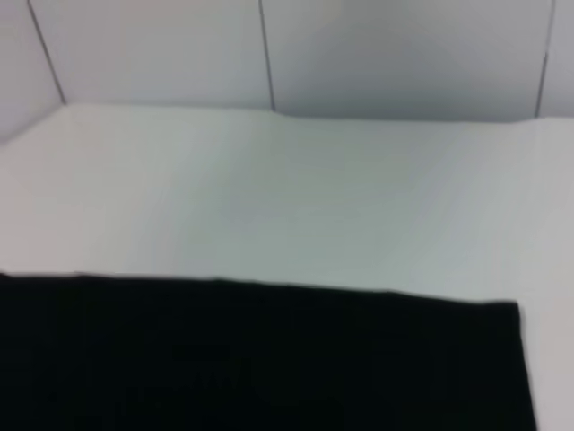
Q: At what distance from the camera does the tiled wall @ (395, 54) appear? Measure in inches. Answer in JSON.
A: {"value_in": 29.9}
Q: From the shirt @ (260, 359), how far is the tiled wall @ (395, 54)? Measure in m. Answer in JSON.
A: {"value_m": 0.498}
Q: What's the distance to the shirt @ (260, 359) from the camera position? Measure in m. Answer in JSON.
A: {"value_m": 0.437}
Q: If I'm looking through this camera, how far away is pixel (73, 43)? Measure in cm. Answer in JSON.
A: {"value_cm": 88.2}
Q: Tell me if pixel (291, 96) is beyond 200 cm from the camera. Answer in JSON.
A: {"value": false}
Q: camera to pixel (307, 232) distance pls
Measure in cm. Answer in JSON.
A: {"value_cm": 58.0}
